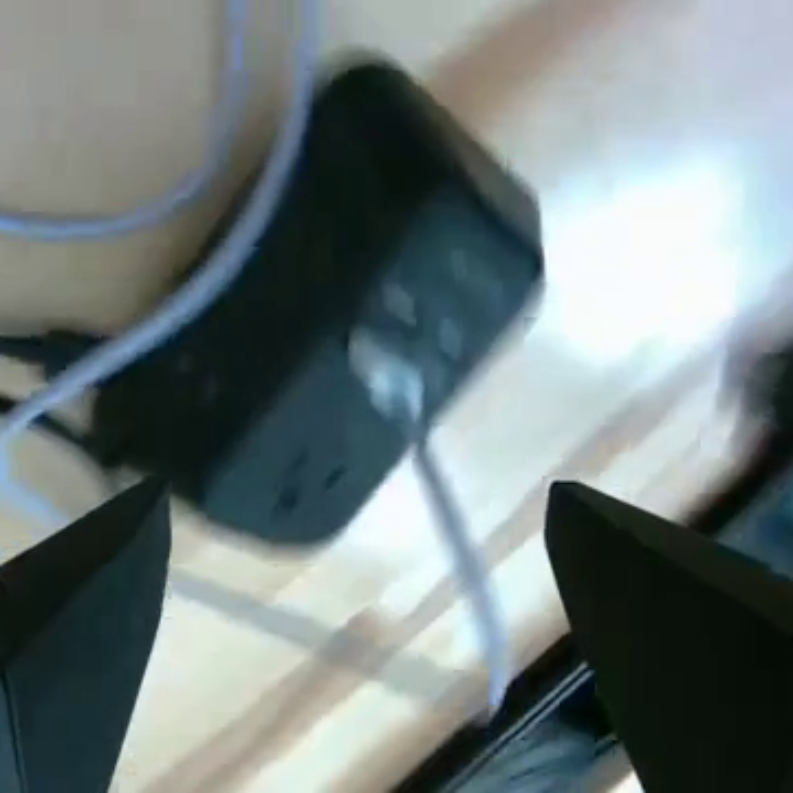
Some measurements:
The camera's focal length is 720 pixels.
[request] quick check: the black power hub left or right of the tool tip
[reply] Right.
[request] If the hand keeps moving straight where it points, how far until the fingertips are level with the black power hub?
[reply] Approx. 7.9 cm.
[request] How much should the hand move up or down, in its own frame, to line up with the black power hub?
[reply] Up by 2.6 cm.
